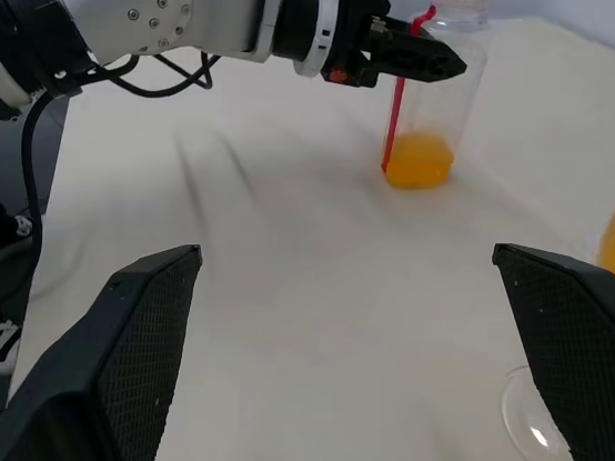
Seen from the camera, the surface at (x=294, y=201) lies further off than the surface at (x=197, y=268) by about 253 mm.
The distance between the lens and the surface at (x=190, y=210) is 341 mm.
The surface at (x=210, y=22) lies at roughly 261 mm from the camera.
